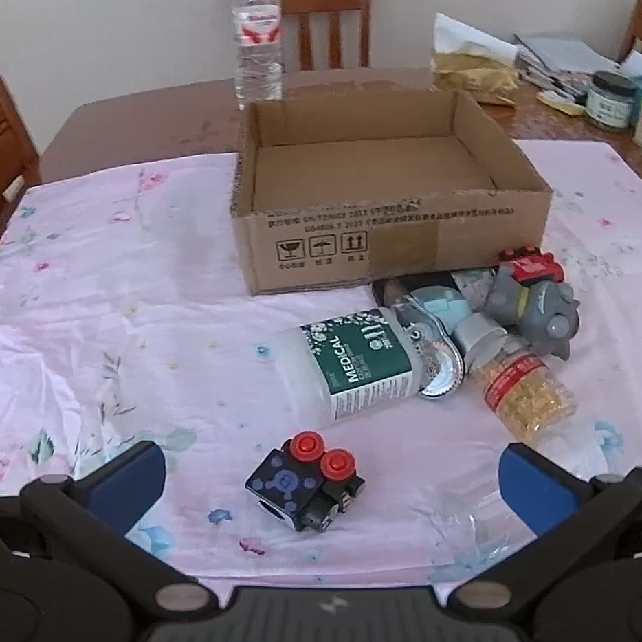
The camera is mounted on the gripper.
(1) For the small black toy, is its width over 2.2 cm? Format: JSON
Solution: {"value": true}
